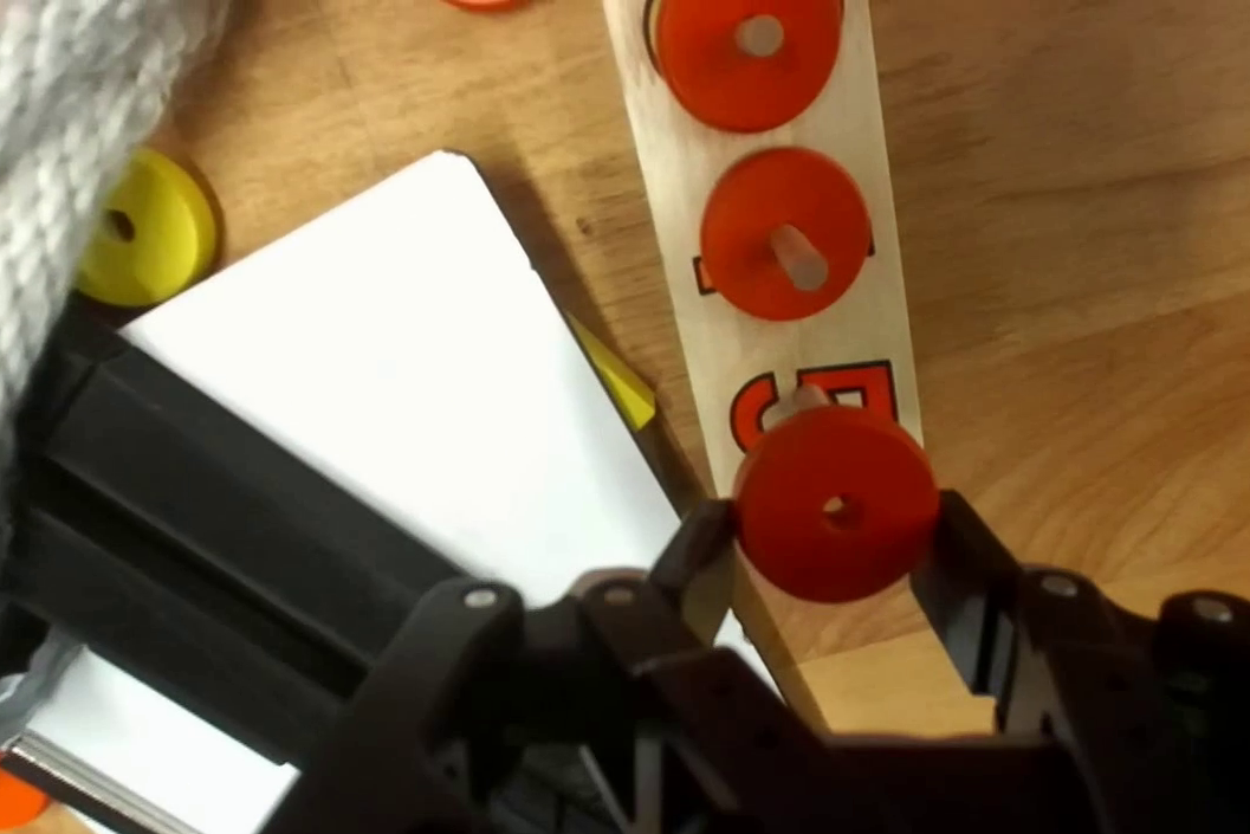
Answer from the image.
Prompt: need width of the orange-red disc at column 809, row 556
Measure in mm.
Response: About 36mm.

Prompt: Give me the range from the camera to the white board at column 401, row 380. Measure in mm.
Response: About 195mm.

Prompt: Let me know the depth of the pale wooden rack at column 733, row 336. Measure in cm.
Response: 20.5cm or so.

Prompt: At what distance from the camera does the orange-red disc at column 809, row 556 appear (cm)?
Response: Somewhere near 15.4cm.

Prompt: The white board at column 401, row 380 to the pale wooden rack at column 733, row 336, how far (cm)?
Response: Best guess: 7.7cm.

